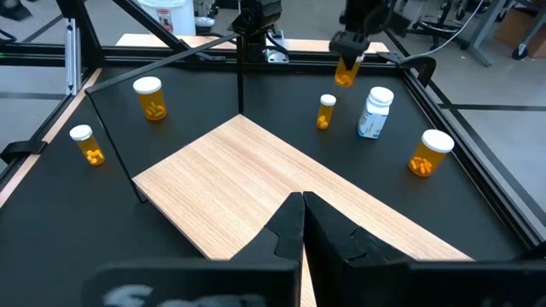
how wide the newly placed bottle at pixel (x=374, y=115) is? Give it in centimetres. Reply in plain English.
In reality, the newly placed bottle at pixel (x=374, y=115) is 4.2 centimetres wide.
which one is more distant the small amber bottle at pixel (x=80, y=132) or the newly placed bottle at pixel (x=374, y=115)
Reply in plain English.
Given the small amber bottle at pixel (x=80, y=132) and the newly placed bottle at pixel (x=374, y=115), the farther one from the lens is the newly placed bottle.
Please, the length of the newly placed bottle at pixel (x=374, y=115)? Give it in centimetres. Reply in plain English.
The longest side of the newly placed bottle at pixel (x=374, y=115) is approximately 8.9 centimetres.
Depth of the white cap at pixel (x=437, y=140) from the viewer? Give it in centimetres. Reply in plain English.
The depth at the white cap at pixel (x=437, y=140) is 41.6 centimetres.
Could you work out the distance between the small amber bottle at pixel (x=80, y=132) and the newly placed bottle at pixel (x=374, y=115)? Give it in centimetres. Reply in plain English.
In the real scene, the small amber bottle at pixel (x=80, y=132) and the newly placed bottle at pixel (x=374, y=115) are separated by 45.8 centimetres, point to point.
